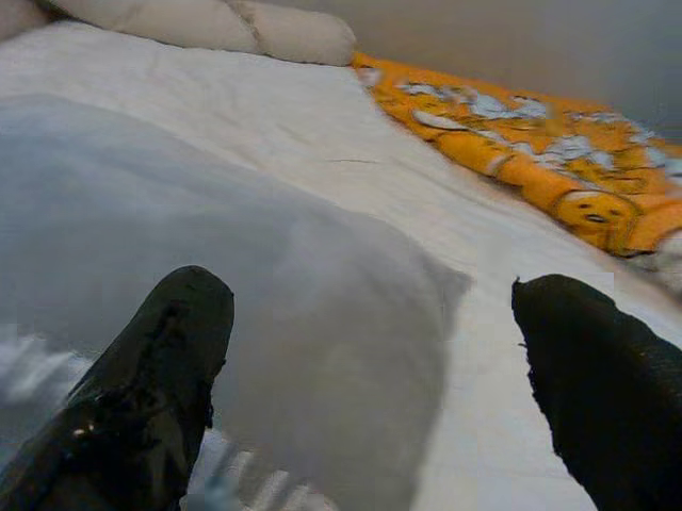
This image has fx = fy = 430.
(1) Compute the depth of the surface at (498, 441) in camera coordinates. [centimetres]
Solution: 32.8
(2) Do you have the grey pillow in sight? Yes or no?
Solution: Yes.
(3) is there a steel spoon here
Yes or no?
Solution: No.
